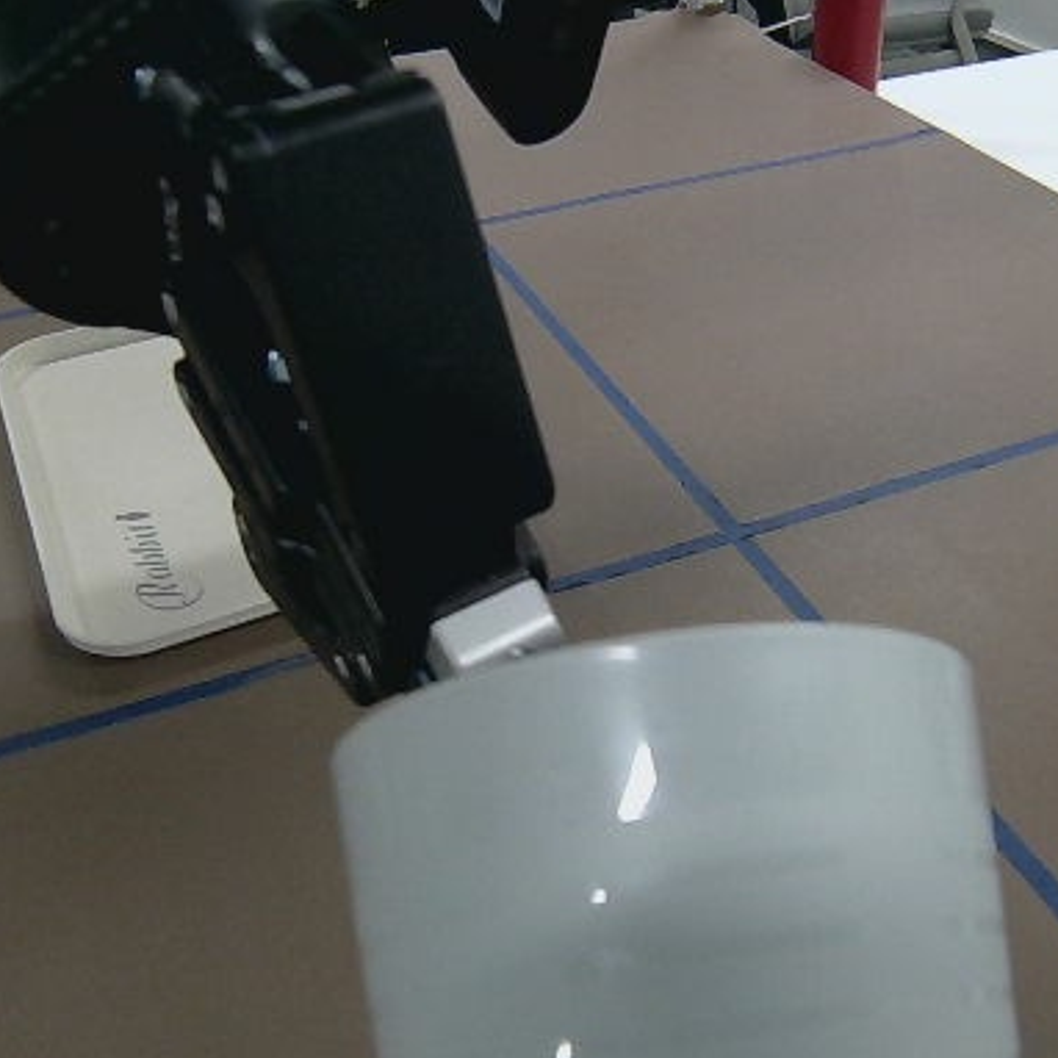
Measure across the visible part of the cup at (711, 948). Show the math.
Actual size ~ 6.8 cm
Endpoints: (370, 987), (1000, 915)
Apparent size = sqrt((1000 - 370)**2 + (987 - 915)**2) = 634 px
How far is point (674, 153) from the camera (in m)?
1.000
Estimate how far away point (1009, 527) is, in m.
0.611
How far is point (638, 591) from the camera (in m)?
0.582
